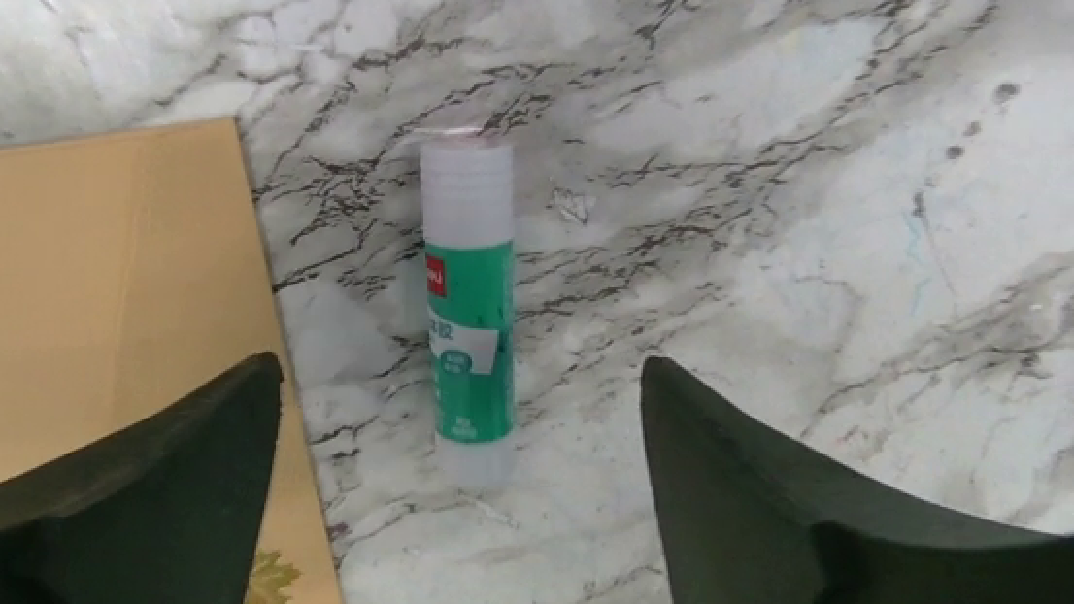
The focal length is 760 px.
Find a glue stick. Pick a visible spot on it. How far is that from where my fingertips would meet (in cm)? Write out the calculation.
Where the fingertips would meet: at (461, 374), depth ≈ 14.9 cm
Glue stick: at (465, 171), depth ≈ 16.5 cm
Ahead = object depth − fingertip depth = 16.5 − 14.9 = 1.6 cm
Right of the fingertips ≈ 0.0 cm
Down from the fingertips ≈ -4.2 cm
Straight-line distance = √(ahead² + right² + down²) = √(1.6² + 0.0² + (-4.2)²) = 4.5 cm
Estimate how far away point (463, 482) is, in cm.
19.7
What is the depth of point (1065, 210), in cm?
21.8
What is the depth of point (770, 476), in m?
0.087
